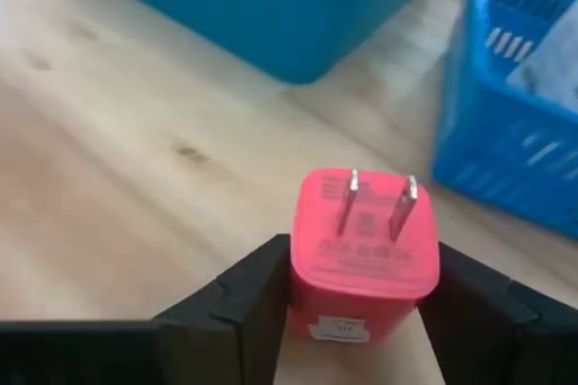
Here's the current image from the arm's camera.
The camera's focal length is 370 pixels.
Let's figure out how wide the red plug adapter near <364, 240> is. Reply in plain English. Answer: A gripper closing on the red plug adapter near <364, 240> needs an opening of about 3.3cm.
What depth would a depth sensor at the camera report for the red plug adapter near <364, 240>? Reply in plain English. Answer: The red plug adapter near <364, 240> appears at a camera distance of 8.4cm.
From this vantage point, how far off is the small blue basket near <542, 161>? Reply in plain English. Answer: The z-distance from the camera to the small blue basket near <542, 161> is 12.5cm.
